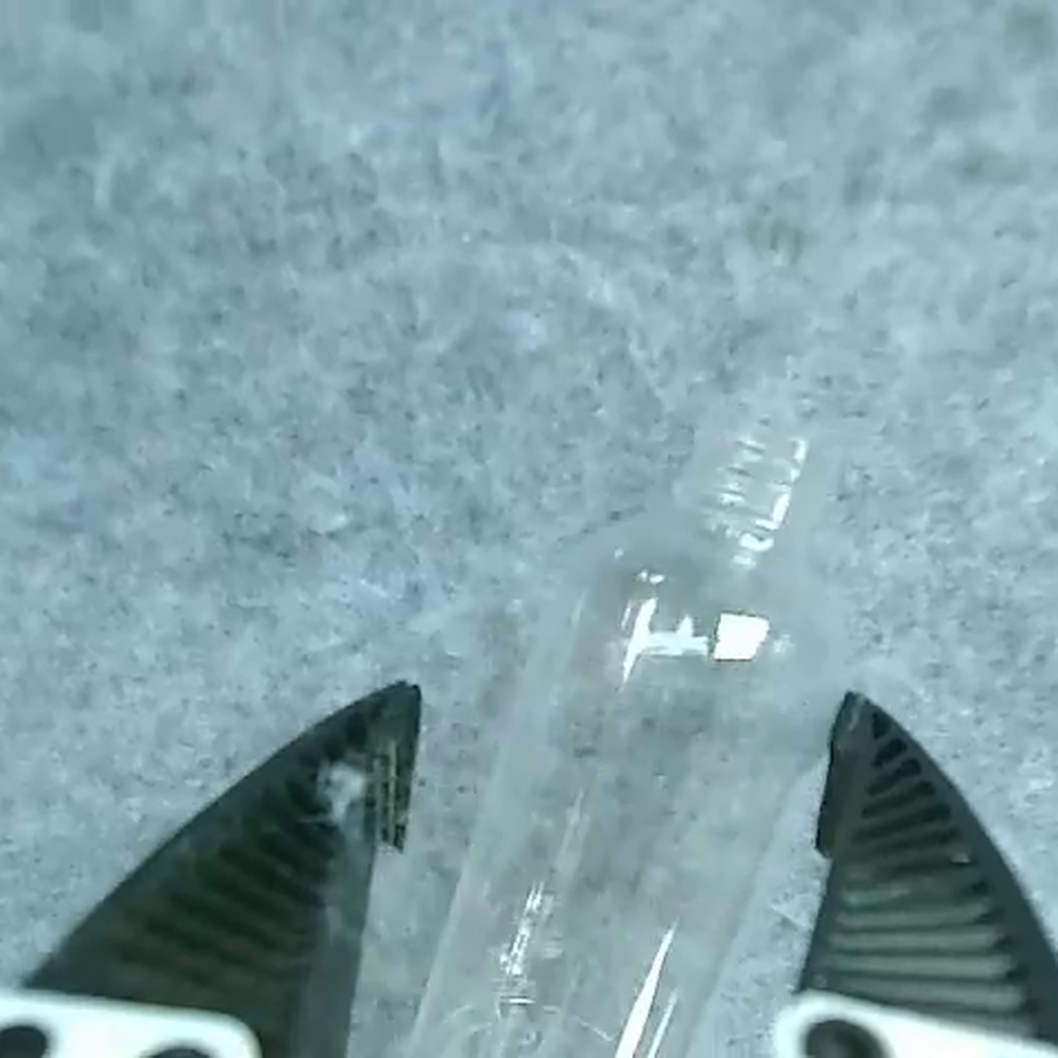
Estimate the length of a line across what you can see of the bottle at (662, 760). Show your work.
Physical size ≈ 4.7 cm
Edges: (512, 716), (786, 797)
Size in pixels = sqrt((786 - 512)^2 + (797 - 716)^2) = 286 px
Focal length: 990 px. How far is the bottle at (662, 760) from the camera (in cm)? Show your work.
Depth = focal length * physical size / size in pixels = 990 * 4.7 / 286 = 16.3 cm
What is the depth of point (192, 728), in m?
0.16
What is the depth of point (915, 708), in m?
0.16
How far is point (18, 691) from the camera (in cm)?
15.3
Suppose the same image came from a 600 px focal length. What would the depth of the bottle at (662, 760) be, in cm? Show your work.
Depth = focal length * physical size / size in pixels = 600 * 4.7 / 286 = 9.9 cm
